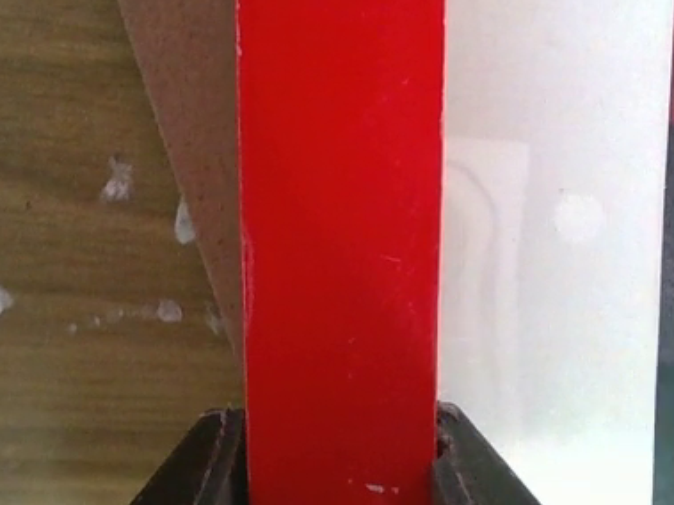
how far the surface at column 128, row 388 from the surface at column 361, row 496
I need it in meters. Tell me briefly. Roughly 0.041 m in a straight line.
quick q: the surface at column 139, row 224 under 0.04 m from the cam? No
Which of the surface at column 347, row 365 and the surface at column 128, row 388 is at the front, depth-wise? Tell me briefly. The surface at column 347, row 365, it seems.
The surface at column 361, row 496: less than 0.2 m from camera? Yes
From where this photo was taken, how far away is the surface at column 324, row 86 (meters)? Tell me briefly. 0.066 m.
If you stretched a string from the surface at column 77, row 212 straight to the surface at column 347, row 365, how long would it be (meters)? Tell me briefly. 0.045 m
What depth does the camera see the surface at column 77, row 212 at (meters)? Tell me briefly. 0.093 m from the camera.
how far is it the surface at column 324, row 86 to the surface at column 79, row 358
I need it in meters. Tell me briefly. I'd say 0.057 m.
